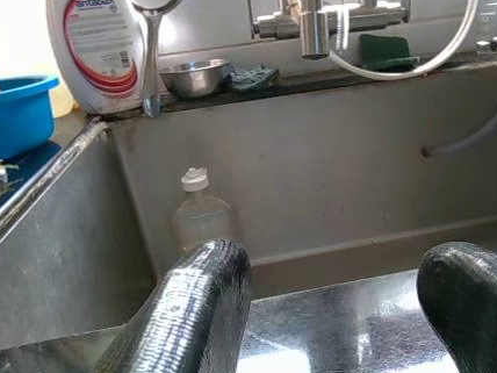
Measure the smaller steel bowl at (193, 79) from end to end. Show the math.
True size ≈ 7.5 cm
Opposite edges: (165, 83), (229, 75)
Apparent size = √((229 - 165)² + (83 - 75)²) = 64 px
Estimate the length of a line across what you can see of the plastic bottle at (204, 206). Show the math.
True size ≈ 5.7 cm
Opposite edges: (174, 213), (224, 202)
Apparent size = √((224 - 174)² + (213 - 202)²) = 51 px
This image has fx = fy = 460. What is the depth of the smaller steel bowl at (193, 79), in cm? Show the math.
Depth = focal length × true size / apparent size = 460 × 7.5 / 64 = 53.9 cm
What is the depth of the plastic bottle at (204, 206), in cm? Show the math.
Depth = focal length × true size / apparent size = 460 × 5.7 / 51 = 51.4 cm
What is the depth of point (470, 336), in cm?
8.4
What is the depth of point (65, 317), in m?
0.326
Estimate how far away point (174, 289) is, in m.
0.071
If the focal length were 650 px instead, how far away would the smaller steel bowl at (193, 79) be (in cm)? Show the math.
Depth = focal length × true size / apparent size = 650 × 7.5 / 64 = 76.2 cm
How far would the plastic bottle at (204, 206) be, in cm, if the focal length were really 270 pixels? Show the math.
Depth = focal length × true size / apparent size = 270 × 5.7 / 51 = 30.2 cm
